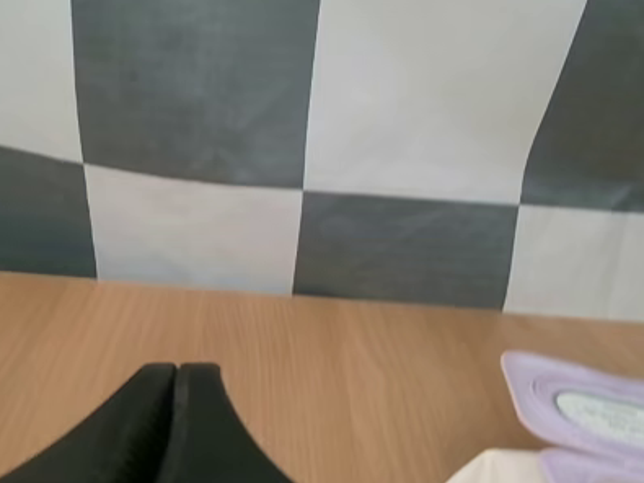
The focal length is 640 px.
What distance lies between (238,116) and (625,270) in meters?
0.300

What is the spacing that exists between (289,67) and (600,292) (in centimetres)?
28.0

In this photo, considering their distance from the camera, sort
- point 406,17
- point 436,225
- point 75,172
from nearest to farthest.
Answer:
point 406,17, point 75,172, point 436,225

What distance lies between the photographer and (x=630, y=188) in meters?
0.461

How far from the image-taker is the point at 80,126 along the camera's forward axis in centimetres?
41.6

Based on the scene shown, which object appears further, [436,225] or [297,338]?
[436,225]

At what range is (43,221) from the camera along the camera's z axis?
446 millimetres

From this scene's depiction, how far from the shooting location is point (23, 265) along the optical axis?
0.461 m

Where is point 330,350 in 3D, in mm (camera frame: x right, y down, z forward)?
(4, 70, 408)

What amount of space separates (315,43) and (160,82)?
0.103 meters

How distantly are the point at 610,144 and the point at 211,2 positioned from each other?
278mm

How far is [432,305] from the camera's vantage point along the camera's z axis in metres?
0.475

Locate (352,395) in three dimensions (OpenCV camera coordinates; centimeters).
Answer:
(1.7, 8.9, 36.8)

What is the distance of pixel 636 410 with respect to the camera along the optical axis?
28.8 centimetres

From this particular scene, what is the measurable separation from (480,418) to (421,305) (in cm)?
12.1

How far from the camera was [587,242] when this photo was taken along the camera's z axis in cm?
47.4

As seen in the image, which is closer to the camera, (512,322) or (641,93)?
(641,93)

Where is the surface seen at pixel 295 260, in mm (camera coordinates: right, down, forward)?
(-20, 14, 456)

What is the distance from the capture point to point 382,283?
467 mm

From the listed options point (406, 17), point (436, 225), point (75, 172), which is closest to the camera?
point (406, 17)

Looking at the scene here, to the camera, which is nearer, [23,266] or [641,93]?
[641,93]

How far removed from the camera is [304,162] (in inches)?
17.13

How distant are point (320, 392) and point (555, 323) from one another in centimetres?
20.0
